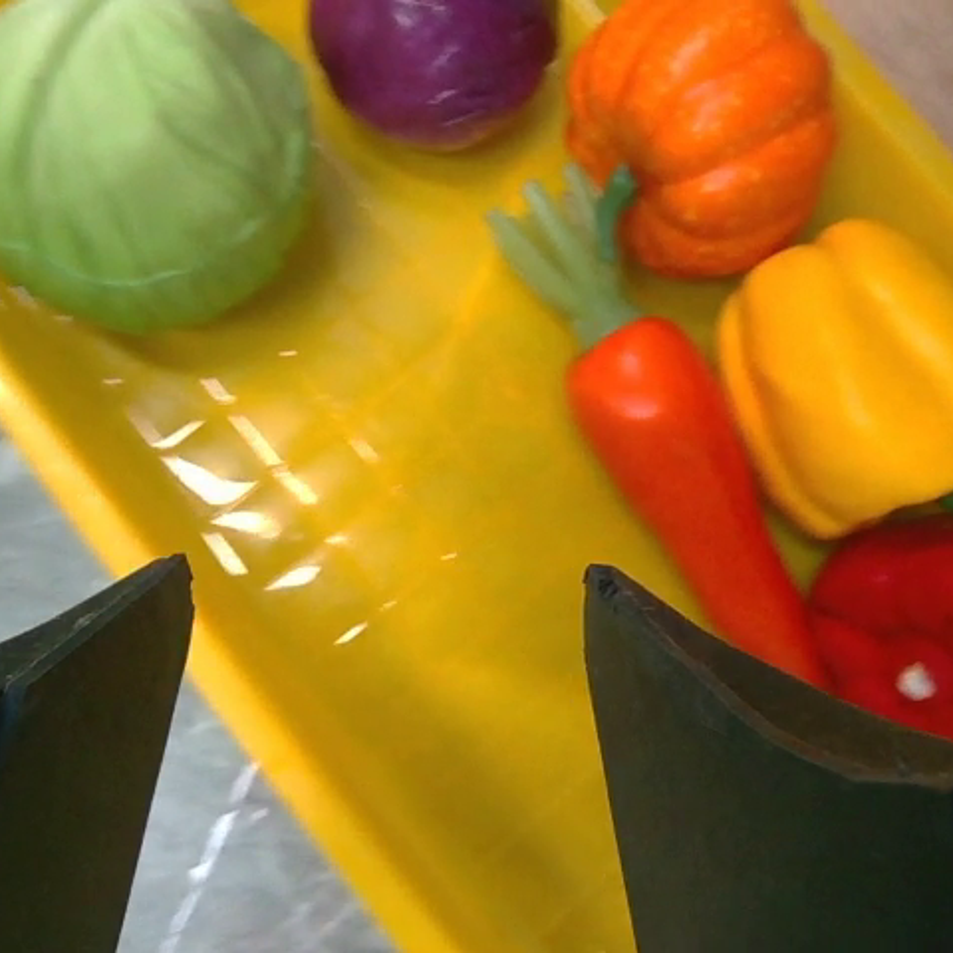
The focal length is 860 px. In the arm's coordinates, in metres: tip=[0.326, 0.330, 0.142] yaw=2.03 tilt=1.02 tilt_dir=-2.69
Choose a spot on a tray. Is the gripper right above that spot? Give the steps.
Tray: at (352, 497)
Where the gripper would land: (396, 589)
Error right in the image ~ -0.014 m
Error up in the image ~ 0.029 m
Image right, in the arm's axes = (cos(yaw), sin(yaw)) = (cos(2.03), sin(2.03)) = (-0.443, 0.896)
Image up, in the arm's axes = (-sin(yaw), cos(yaw)) = (-0.896, -0.443)
Move = error right * image right + error up * image up = -0.014 * (-0.443, 0.896) + 0.029 * (-0.896, -0.443) = (-0.020, -0.025) m
New position = tip + move = (0.326, 0.330) + (-0.020, -0.025) = (0.306, 0.305) m
Length of the move = sqrt((-0.020)**2 + (-0.025)**2) = 0.032 m
Lined up (within 0.02 m)? 0.032 >= 0.02, so no
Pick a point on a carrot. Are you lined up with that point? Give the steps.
Carrot: at (680, 467)
Where the gripper would land: (396, 589)
Error right in the image ~ 0.083 m
Error up in the image ~ 0.034 m
Image right, in the arm's axes = (cos(yaw), sin(yaw)) = (cos(2.03), sin(2.03)) = (-0.443, 0.896)
Image up, in the arm's axes = (-sin(yaw), cos(yaw)) = (-0.896, -0.443)
Move = error right * image right + error up * image up = 0.083 * (-0.443, 0.896) + 0.034 * (-0.896, -0.443) = (-0.067, 0.059) m
New position = tip + move = (0.326, 0.330) + (-0.067, 0.059) = (0.259, 0.389) m
Length of the move = sqrt((-0.067)**2 + 0.059**2) = 0.089 m
Lined up (within 0.02 m)? 0.089 >= 0.02, so no
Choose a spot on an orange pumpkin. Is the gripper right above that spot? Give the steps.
Orange pumpkin: at (699, 130)
Where the gripper would land: (396, 589)
Error right in the image ~ 0.079 m
Error up in the image ~ 0.114 m
Image right, in the arm's axes = (cos(yaw), sin(yaw)) = (cos(2.03), sin(2.03)) = (-0.443, 0.896)
Image up, in the arm's axes = (-sin(yaw), cos(yaw)) = (-0.896, -0.443)
Move = error right * image right + error up * image up = 0.079 * (-0.443, 0.896) + 0.114 * (-0.896, -0.443) = (-0.137, 0.020) m
New position = tip + move = (0.326, 0.330) + (-0.137, 0.020) = (0.189, 0.350) m
Length of the move = sqrt((-0.137)**2 + 0.020**2) = 0.138 m
Lined up (within 0.02 m)? 0.138 >= 0.02, so no
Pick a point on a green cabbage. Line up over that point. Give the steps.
Green cabbage: at (124, 155)
Where the gripper would land: (396, 589)
Error right in the image ~ -0.063 m
Error up in the image ~ 0.101 m
Image right, in the arm's axes = (cos(yaw), sin(yaw)) = (cos(2.03), sin(2.03)) = (-0.443, 0.896)
Image up, in the arm's axes = (-sin(yaw), cos(yaw)) = (-0.896, -0.443)
Move = error right * image right + error up * image up = -0.063 * (-0.443, 0.896) + 0.101 * (-0.896, -0.443) = (-0.063, -0.101) m
New position = tip + move = (0.326, 0.330) + (-0.063, -0.101) = (0.263, 0.229) m
Length of the move = sqrt((-0.063)**2 + (-0.101)**2) = 0.119 m
Lined up already (within 0.02 m)? 0.119 >= 0.02, so no
